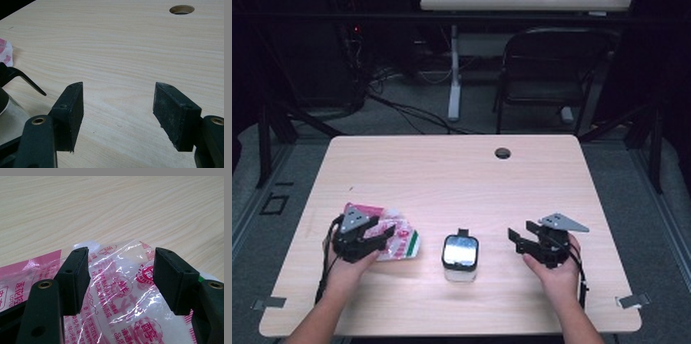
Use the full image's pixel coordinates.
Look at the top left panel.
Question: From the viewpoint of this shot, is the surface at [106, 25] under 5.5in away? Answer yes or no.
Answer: No.

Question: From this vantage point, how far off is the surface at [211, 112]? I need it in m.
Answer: 0.168m.

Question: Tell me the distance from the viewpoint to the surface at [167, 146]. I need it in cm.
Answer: 15.1cm.

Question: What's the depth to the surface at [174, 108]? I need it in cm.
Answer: 7.8cm.

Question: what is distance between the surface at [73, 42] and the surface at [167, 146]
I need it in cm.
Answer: 26.0cm.

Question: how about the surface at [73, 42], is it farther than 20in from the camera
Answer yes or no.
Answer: No.

